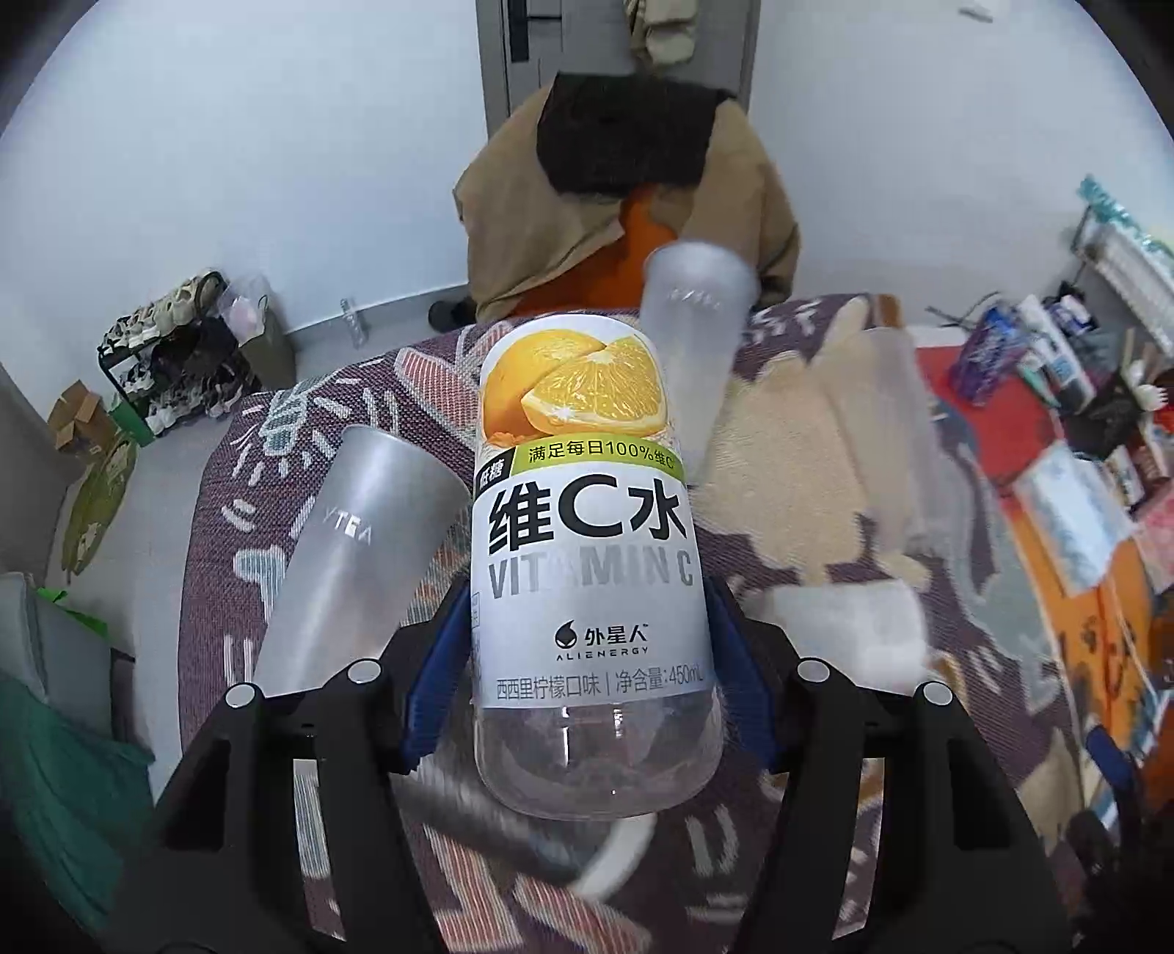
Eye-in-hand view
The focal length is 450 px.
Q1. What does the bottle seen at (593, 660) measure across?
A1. Roughly 5.4 cm.

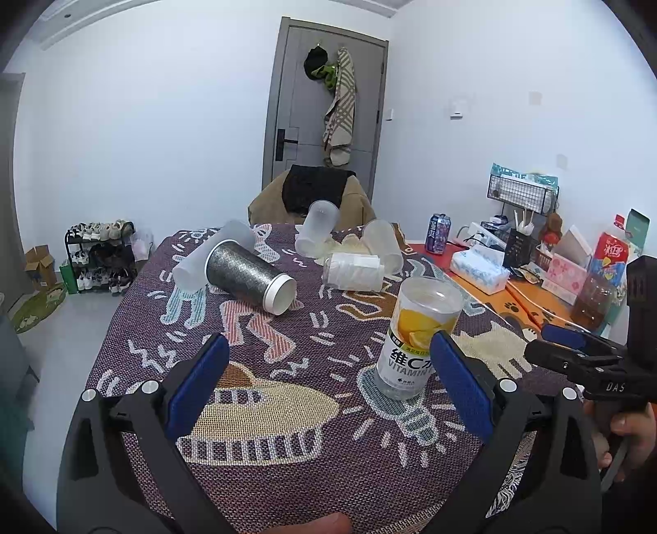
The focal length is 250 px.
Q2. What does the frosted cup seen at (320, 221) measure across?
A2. Roughly 7.3 cm.

